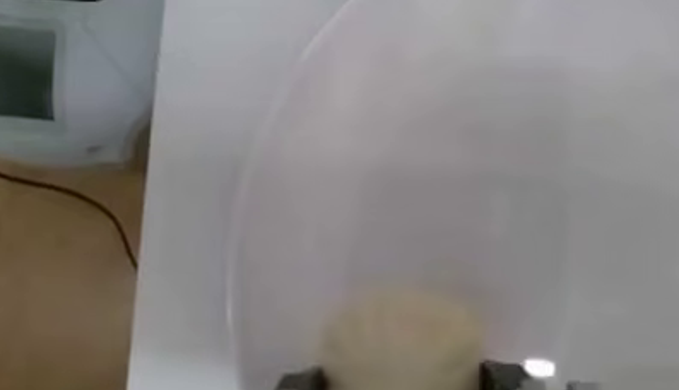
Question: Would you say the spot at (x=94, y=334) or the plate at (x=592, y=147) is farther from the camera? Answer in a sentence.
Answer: Between the spot at (x=94, y=334) and the plate at (x=592, y=147), the more distant from the lens is the spot at (x=94, y=334).

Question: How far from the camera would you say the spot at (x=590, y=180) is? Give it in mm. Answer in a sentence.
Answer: Looking through the camera, the spot at (x=590, y=180) is about 239 millimeters away.

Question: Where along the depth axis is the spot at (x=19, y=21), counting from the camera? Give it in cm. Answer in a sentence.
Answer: The distance from the camera to the spot at (x=19, y=21) is 80.3 centimeters.

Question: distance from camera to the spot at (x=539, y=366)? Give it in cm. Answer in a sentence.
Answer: Measured from the camera, the spot at (x=539, y=366) is 23.4 centimeters away.

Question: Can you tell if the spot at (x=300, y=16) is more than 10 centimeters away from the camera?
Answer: Yep

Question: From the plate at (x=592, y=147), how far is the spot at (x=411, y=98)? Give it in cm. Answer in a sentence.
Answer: The plate at (x=592, y=147) and the spot at (x=411, y=98) are 8.1 centimeters apart.

